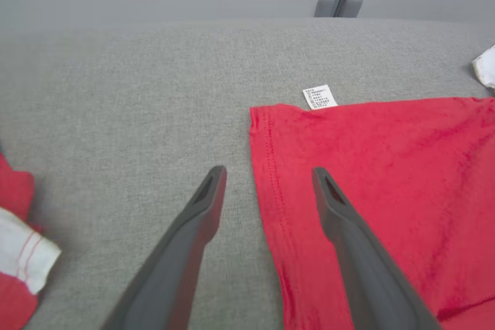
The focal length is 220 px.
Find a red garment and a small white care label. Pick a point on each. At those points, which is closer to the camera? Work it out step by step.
Red garment: pixel (449, 167), depth ≈ 18.2 cm
Small white care label: pixel (319, 94), depth ≈ 20.8 cm
Comparison: 18.2 < 20.8
Answer: red garment
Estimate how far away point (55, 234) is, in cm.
14.1
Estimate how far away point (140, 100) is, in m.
0.191
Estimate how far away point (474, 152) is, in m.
0.190
